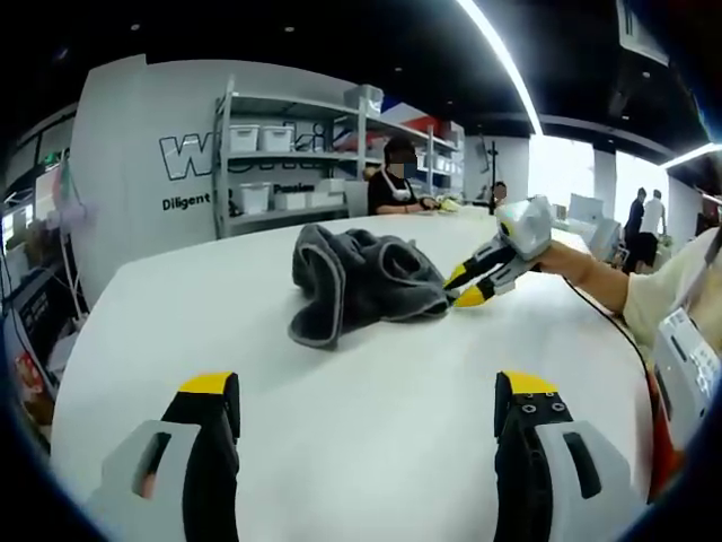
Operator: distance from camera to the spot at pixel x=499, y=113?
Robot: 3610 millimeters
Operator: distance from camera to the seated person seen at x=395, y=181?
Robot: 1614 millimeters
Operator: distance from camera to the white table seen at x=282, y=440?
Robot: 139 millimeters
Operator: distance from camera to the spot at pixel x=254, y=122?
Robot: 2050 millimeters
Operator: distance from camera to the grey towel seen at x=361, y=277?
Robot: 294 millimeters
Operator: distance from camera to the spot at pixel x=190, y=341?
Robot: 235 millimeters
